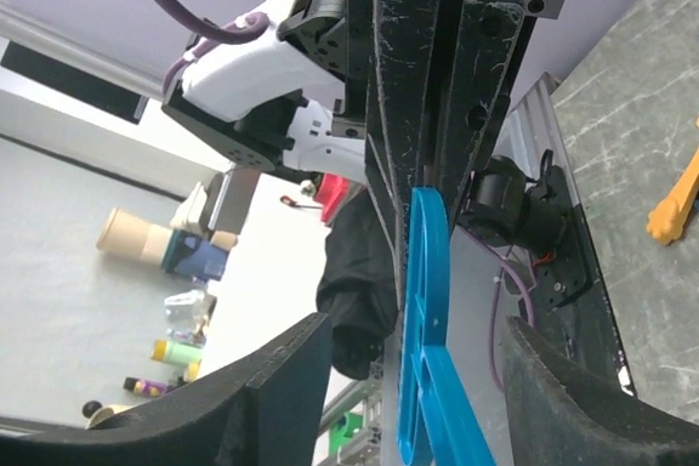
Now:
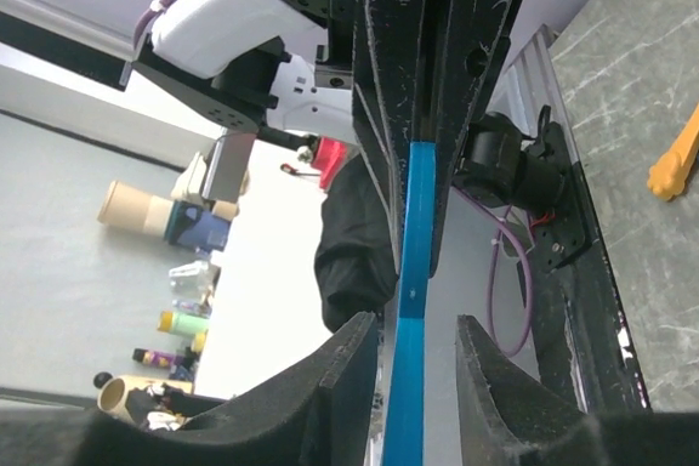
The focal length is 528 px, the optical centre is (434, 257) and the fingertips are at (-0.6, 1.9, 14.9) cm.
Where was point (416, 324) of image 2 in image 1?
[440, 351]
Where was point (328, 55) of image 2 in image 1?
[344, 108]
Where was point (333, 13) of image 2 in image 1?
[349, 72]
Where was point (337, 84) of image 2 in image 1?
[352, 134]
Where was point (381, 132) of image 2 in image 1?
[388, 178]
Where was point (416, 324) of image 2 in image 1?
[440, 351]
